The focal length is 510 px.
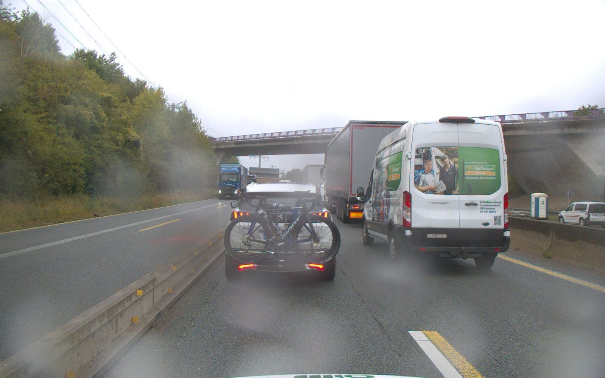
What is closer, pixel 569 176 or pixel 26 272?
pixel 26 272

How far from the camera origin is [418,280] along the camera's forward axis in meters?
8.89

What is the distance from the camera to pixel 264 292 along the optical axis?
6978mm

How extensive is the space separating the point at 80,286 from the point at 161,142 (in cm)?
4795

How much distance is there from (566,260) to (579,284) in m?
3.10

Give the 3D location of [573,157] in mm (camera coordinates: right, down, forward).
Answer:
(26943, -2720, 51449)

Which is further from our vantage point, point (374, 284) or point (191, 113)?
point (191, 113)

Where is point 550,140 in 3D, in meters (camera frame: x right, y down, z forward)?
(25.84, -4.65, 54.14)

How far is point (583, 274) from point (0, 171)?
11.6 metres

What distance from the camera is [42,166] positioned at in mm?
27219

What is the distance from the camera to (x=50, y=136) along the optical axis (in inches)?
1166

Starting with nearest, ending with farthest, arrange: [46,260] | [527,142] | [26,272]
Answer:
[26,272], [46,260], [527,142]

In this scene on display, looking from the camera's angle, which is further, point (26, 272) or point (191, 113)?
point (191, 113)

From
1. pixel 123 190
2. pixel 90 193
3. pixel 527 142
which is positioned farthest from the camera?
pixel 527 142

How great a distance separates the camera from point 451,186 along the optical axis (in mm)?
9032

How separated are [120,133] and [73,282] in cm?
3169

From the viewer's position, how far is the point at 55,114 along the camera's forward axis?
3026cm

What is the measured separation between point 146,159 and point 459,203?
35879 mm

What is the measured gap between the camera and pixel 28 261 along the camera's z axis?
10033mm

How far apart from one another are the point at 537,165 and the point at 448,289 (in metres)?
56.4

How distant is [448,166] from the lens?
907 centimetres

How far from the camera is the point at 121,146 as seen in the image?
38.5m

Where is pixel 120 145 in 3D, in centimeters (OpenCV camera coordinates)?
(-1269, -262, 3450)
